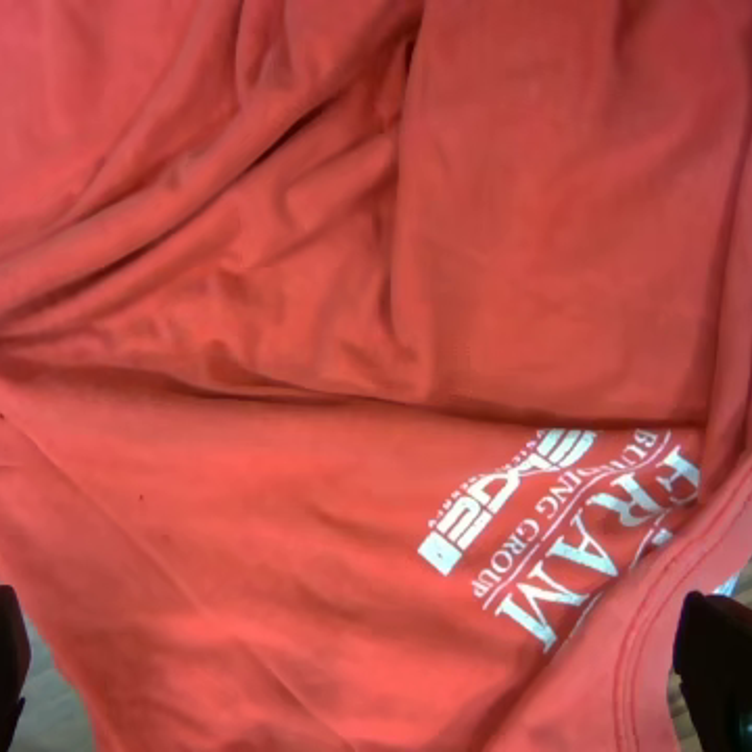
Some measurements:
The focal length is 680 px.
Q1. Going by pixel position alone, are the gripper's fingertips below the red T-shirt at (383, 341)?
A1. Yes.

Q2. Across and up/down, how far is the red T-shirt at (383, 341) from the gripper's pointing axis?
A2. 0.6 cm right, 2.8 cm down.

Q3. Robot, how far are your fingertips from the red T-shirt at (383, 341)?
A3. ~17.9 cm.

